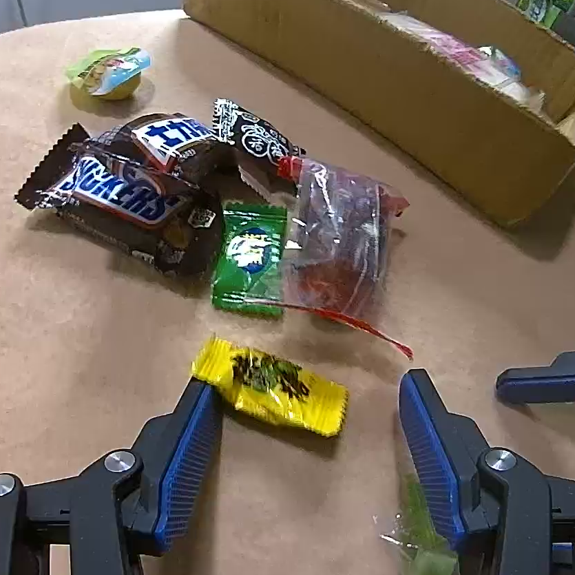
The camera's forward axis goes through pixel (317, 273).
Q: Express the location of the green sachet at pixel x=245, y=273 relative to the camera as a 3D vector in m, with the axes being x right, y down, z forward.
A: (-0.023, 0.001, 0.147)
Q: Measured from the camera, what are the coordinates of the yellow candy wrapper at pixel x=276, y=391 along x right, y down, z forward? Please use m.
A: (-0.011, 0.036, 0.121)
